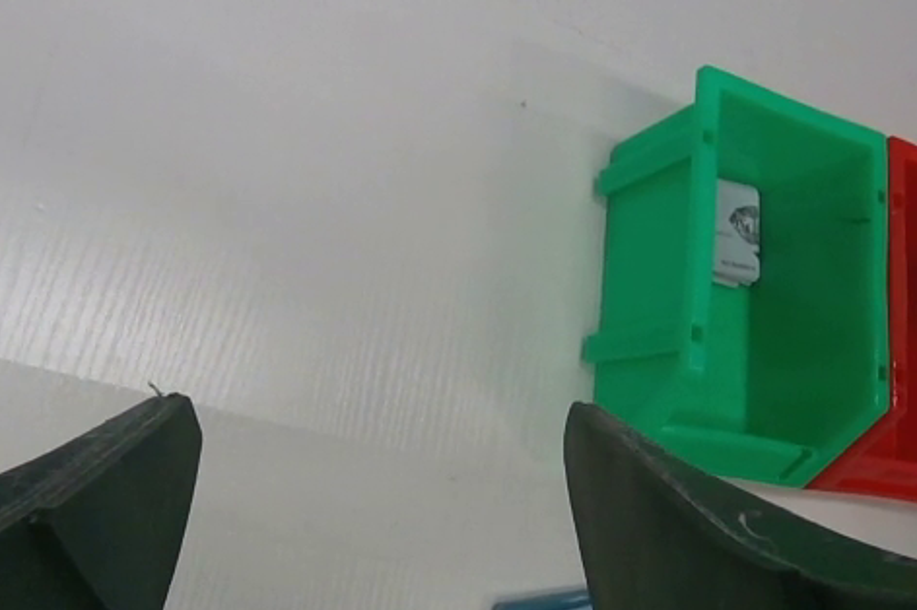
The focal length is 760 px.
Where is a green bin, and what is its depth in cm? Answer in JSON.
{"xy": [756, 379], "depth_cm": 41.5}
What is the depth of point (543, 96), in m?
0.400
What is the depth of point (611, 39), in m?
0.422
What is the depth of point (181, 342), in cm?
31.5
